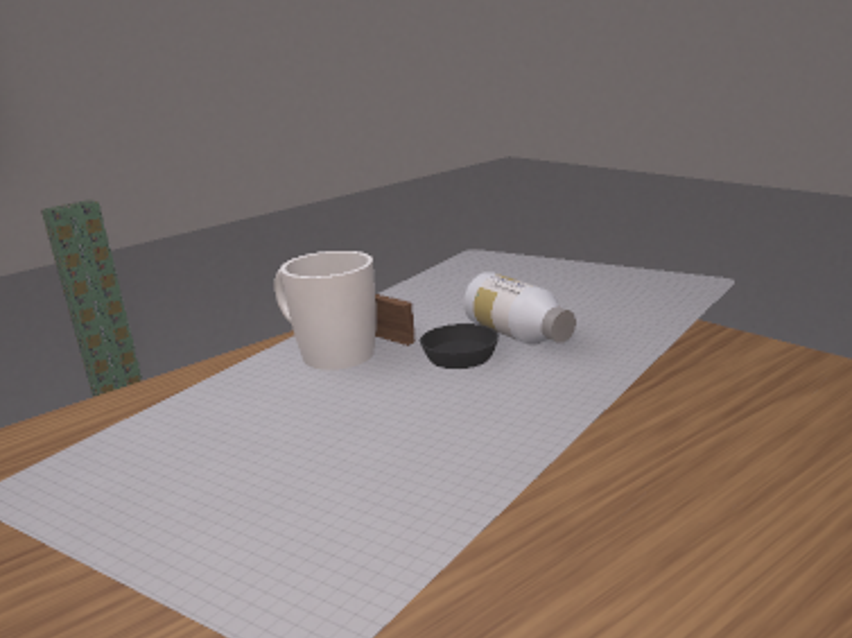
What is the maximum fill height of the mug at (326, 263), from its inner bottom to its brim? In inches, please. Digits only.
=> 3.4
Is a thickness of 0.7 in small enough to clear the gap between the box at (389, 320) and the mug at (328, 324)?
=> Nope.
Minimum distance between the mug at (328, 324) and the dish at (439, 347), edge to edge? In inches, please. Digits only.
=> 1.7
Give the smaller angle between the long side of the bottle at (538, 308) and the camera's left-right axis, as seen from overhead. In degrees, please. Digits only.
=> 55
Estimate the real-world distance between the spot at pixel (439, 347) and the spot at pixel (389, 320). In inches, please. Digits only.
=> 2.3
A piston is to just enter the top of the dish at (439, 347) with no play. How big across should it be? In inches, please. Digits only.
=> 2.6
